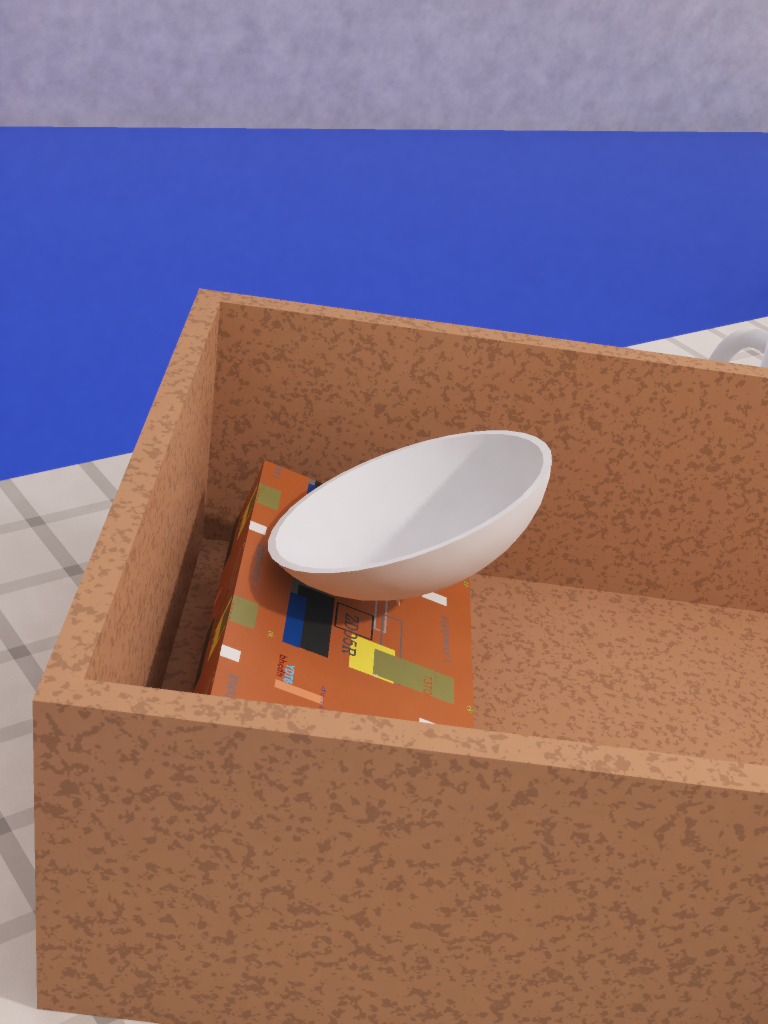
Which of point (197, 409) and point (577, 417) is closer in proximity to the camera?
point (197, 409)

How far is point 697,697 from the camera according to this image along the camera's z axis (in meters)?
0.54

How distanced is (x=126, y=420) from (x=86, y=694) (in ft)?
6.23

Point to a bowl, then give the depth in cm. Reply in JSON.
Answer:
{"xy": [415, 516], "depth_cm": 51.6}

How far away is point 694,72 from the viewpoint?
4107 millimetres

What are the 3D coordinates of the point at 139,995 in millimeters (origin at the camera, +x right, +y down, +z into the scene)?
(-71, 141, 379)

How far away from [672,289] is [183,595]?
2.65 meters

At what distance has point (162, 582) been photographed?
1.522ft

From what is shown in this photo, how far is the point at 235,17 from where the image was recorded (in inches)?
135.54

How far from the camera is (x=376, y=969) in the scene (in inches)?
14.51

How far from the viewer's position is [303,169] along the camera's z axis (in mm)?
3390

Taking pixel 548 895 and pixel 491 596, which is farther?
pixel 491 596

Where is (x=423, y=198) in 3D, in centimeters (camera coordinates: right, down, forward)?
(10.1, -80.0, 332.4)

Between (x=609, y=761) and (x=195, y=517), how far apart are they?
264 mm

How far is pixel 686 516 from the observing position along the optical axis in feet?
1.90

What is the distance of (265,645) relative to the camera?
444 millimetres

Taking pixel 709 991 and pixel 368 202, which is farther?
pixel 368 202

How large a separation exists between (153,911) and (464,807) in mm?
94
